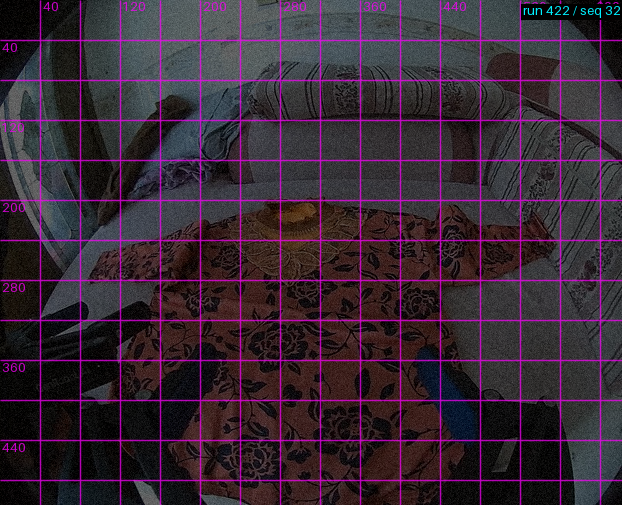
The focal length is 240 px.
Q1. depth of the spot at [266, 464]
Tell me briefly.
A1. Close to 18.3 cm.

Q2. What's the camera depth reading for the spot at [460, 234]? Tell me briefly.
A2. 39.6 cm or so.

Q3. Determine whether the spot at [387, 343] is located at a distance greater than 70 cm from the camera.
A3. no

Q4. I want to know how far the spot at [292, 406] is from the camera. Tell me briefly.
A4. 22.9 cm or so.

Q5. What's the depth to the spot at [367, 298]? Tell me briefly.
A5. It's 33.7 cm away.

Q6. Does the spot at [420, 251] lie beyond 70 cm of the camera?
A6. no

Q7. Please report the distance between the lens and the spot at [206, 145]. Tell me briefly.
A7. Looks like 62.9 cm.

